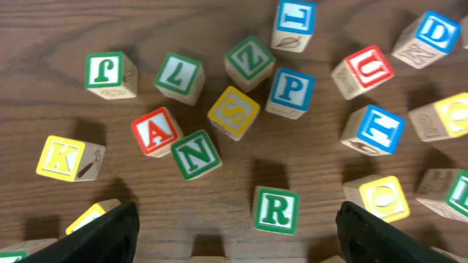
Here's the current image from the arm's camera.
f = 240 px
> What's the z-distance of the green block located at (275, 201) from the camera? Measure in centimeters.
~17.3 centimeters
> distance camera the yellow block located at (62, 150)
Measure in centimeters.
~17.9 centimeters
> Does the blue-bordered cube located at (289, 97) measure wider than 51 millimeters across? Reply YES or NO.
NO
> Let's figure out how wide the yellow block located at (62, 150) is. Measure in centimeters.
~3.0 centimeters
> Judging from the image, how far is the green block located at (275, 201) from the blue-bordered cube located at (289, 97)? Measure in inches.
~3.1 inches
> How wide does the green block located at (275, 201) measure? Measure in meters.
~0.032 meters
